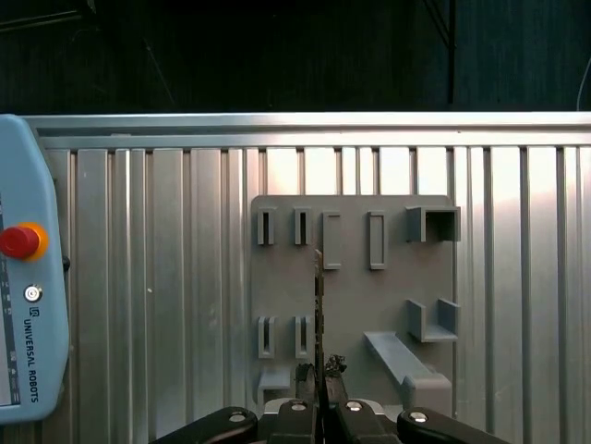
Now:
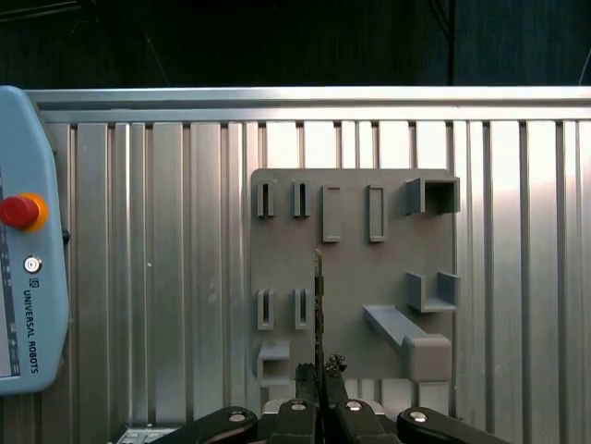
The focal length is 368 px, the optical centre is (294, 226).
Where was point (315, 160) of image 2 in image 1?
[315, 186]
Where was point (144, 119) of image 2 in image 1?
[144, 145]
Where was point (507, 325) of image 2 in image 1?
[507, 351]
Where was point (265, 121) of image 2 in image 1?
[265, 147]
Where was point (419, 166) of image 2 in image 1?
[420, 193]
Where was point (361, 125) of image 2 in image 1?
[362, 150]
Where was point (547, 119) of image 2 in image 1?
[547, 145]
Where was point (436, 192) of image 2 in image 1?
[436, 219]
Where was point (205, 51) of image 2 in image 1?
[205, 59]
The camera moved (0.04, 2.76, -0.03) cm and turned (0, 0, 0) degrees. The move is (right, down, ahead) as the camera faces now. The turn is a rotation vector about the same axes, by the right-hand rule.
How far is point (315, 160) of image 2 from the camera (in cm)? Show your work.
Same point in image 1: (315, 186)
Lens distortion: small
With the camera's turn undone = (315, 186) rotated by (0, 0, 0) degrees = (315, 186)
Parallax in y = 186 - 160 = 26 px
Pixels from centre = 186 - 226 = -40 px
Depth = (focal length · move down - pixels from centre · move ahead) / parallax = (368 · 2.76 - (-40) · (-0.03)) / 26 = (1015.68 - 1.2) / 26 = 1014.48 / 26 = 39.0 cm
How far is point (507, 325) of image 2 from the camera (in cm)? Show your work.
Same point in image 1: (507, 351)
Lens distortion: small
With the camera's turn undone = (507, 351) rotated by (0, 0, 0) degrees = (507, 351)
Parallax in y = 351 - 325 = 26 px
Pixels from centre = 351 - 226 = 125 px
Depth = (focal length · move down - pixels from centre · move ahead) / parallax = (368 · 2.76 - 125 · (-0.03)) / 26 = (1015.68 - (-3.75)) / 26 = 1019.43 / 26 = 39.2 cm
